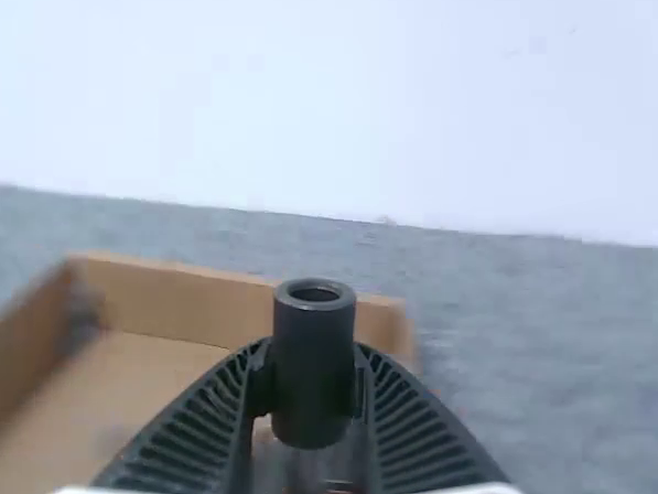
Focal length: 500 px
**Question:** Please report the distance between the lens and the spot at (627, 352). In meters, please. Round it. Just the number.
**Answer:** 0.24

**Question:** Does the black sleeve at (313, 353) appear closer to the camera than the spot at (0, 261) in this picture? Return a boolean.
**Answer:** True

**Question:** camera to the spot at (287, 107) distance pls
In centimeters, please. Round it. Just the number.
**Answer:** 32

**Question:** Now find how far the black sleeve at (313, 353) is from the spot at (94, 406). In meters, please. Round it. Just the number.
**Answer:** 0.14

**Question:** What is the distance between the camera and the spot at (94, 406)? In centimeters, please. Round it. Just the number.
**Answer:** 21

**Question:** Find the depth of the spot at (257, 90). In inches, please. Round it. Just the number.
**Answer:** 12

